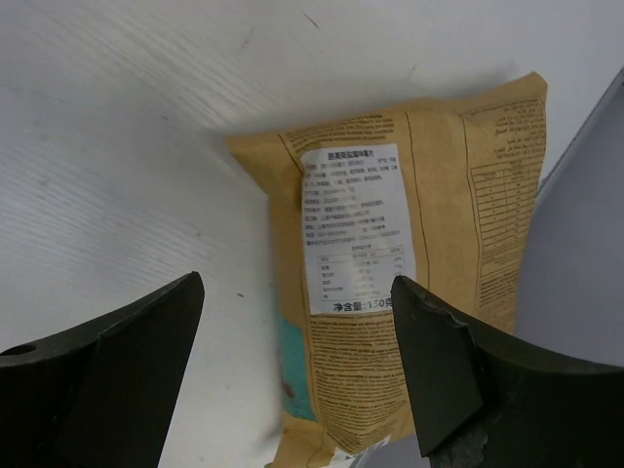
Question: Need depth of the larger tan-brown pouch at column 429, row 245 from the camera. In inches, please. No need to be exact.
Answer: 8

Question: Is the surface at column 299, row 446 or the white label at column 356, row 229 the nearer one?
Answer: white label at column 356, row 229

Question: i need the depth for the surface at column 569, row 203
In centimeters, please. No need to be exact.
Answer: 36

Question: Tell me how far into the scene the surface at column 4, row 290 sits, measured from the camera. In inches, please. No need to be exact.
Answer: 8

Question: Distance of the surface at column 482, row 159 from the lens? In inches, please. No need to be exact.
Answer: 9

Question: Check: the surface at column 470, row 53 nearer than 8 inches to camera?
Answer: No.

